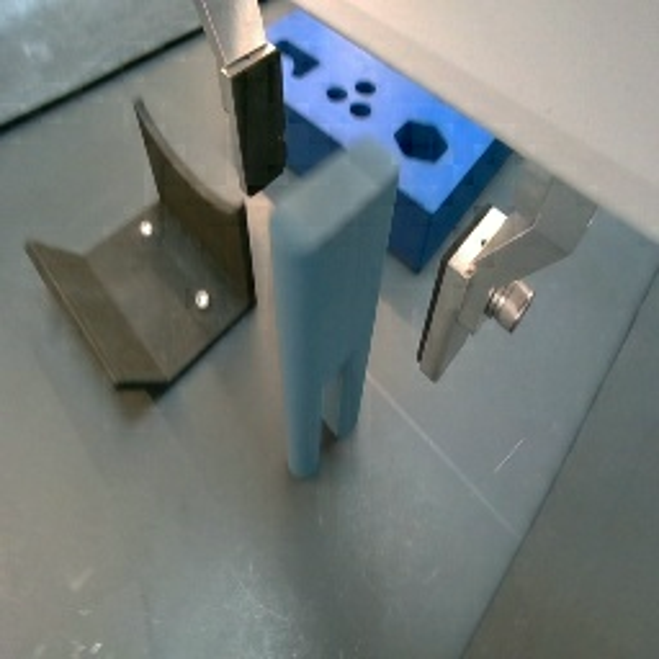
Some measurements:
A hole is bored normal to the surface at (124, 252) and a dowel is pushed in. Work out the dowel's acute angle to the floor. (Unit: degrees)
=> 90
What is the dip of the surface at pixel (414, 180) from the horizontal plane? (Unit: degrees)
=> 1
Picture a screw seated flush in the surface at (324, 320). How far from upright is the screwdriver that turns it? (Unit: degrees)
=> 89
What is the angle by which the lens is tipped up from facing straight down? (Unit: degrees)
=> 36
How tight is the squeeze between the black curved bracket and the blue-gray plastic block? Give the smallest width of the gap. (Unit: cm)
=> 8.0
